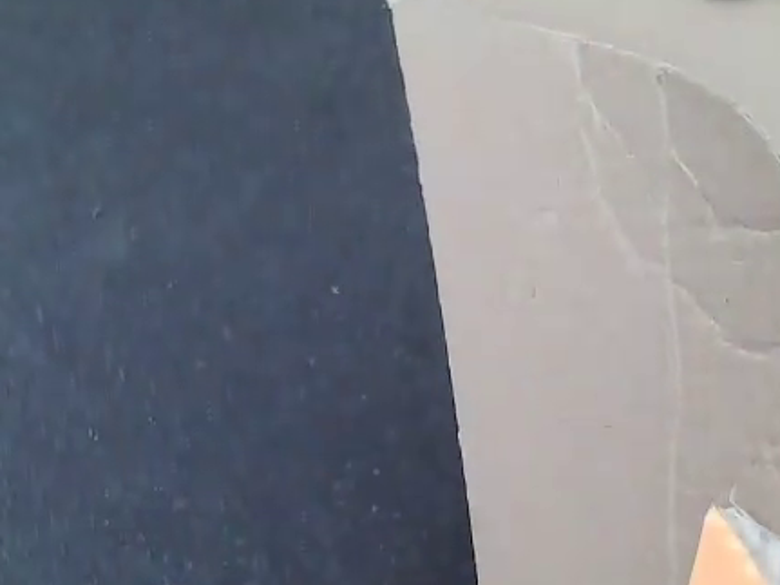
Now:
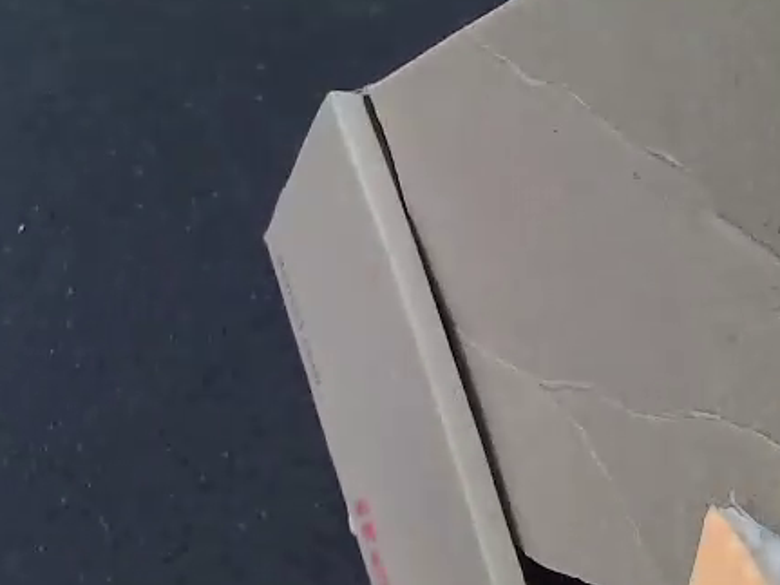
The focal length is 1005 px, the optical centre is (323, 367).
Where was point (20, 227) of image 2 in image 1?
out of view
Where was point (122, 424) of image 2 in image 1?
out of view
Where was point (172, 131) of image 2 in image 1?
[283, 547]
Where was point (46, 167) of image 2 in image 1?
[156, 576]
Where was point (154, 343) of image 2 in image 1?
out of view
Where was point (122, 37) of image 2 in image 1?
[233, 432]
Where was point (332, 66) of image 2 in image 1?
[442, 476]
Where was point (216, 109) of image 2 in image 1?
[327, 524]
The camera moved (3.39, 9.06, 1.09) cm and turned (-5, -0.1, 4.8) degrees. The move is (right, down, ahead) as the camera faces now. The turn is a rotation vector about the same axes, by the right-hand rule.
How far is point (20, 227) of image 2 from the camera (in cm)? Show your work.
Match in image 1: out of view, so can't triangulate
Depth by eye ~ 25.0 cm
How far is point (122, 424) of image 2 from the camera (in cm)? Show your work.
Match in image 1: out of view, so can't triangulate
Depth by eye ~ 24.3 cm
